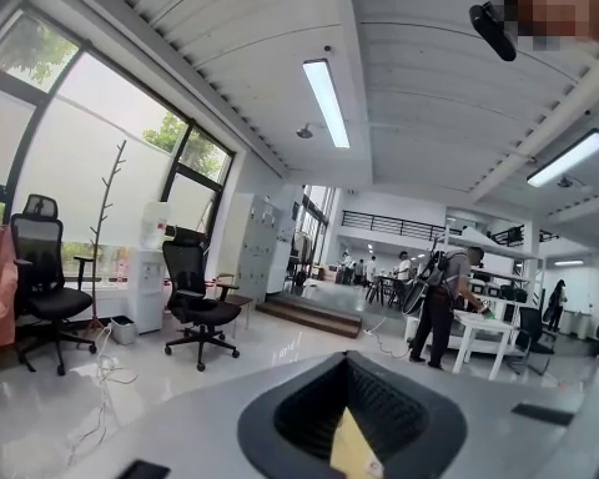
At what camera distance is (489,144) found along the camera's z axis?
1.48 metres

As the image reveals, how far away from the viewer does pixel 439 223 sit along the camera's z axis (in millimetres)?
3859

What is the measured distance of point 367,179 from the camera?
11.004 ft

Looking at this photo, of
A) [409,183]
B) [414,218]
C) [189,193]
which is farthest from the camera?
[414,218]

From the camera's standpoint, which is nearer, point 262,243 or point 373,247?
point 262,243

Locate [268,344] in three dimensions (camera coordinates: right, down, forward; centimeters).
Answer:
(-40.2, 123.3, 205.4)

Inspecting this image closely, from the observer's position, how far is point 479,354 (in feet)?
6.05

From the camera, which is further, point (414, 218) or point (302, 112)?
point (414, 218)

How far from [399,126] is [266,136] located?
2172 millimetres

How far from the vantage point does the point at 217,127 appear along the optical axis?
2566 mm

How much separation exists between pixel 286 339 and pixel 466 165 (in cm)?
360.9

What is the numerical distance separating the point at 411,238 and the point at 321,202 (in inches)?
100.93

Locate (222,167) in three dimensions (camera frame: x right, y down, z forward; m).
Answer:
(-1.330, -1.226, 3.167)

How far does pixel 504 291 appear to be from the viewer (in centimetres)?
186.2

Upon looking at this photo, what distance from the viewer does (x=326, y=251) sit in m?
4.90

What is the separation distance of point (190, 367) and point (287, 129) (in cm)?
319.6

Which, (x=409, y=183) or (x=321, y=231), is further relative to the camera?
(x=321, y=231)

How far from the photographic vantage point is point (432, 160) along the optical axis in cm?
232.1

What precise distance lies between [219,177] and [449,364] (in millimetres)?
4593

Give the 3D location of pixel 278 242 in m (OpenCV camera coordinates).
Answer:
(-0.396, 0.057, 3.662)

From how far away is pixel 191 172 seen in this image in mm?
2642

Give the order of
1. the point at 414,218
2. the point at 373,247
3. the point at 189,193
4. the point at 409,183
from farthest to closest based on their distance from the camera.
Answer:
the point at 373,247
the point at 414,218
the point at 409,183
the point at 189,193

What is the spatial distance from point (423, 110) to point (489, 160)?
1280 mm
